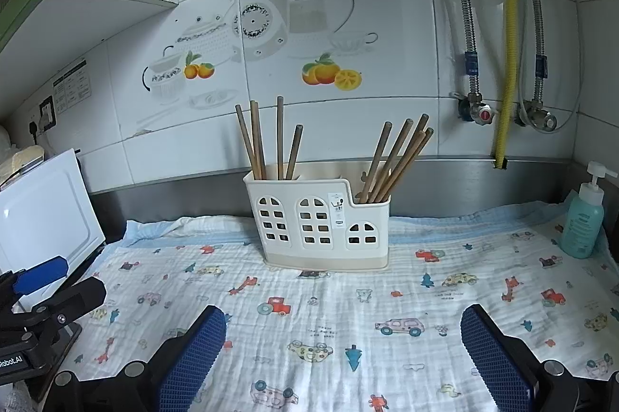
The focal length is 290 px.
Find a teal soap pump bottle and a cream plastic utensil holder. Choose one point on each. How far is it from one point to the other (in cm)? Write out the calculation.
Teal soap pump bottle: at (585, 210), depth ≈ 34.5 cm
Cream plastic utensil holder: at (311, 223), depth ≈ 38.5 cm
Difference across the image ≈ 43.0 cm
Depth difference = 38.5 - 34.5 = 4.0 cm
Total distance = sqrt(difference across the image^2 + depth difference^2) = sqrt(43.0^2 + 4.0^2) = 43.2 cm
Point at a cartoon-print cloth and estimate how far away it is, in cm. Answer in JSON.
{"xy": [343, 398], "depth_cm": 24.5}
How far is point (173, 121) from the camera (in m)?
0.482
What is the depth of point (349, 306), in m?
0.354
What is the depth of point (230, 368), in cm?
28.0
